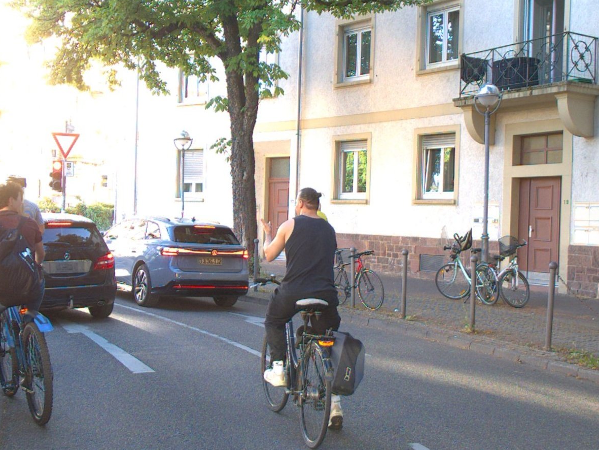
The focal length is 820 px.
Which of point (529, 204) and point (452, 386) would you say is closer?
point (452, 386)

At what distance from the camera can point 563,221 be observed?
16.8 metres

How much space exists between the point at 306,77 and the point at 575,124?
371 inches

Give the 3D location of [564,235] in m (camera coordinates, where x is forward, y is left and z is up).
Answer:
(16.83, -5.39, -0.21)

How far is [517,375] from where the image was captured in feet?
28.6

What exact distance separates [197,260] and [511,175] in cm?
777

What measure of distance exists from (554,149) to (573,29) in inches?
93.4

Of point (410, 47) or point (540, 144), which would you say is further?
point (410, 47)

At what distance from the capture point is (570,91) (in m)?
15.7

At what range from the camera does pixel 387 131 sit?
69.6ft

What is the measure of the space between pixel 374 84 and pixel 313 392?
54.6ft

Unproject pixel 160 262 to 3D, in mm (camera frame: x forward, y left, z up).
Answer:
(13815, 2365, -613)

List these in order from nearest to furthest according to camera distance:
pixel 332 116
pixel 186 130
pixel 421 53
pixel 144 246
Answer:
pixel 144 246
pixel 421 53
pixel 332 116
pixel 186 130

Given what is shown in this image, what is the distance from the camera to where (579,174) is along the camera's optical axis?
16.6m

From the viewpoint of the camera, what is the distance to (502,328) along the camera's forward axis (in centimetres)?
1174

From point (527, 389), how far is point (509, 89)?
32.7 ft

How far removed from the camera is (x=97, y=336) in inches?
413

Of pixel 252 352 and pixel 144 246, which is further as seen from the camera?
pixel 144 246

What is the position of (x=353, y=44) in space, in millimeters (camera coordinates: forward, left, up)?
(22858, -1514, 4788)

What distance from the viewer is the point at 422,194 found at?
20.4m

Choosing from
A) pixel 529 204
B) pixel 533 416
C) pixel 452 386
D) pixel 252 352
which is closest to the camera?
pixel 533 416

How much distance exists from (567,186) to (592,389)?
9.38m

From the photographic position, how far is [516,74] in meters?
16.9
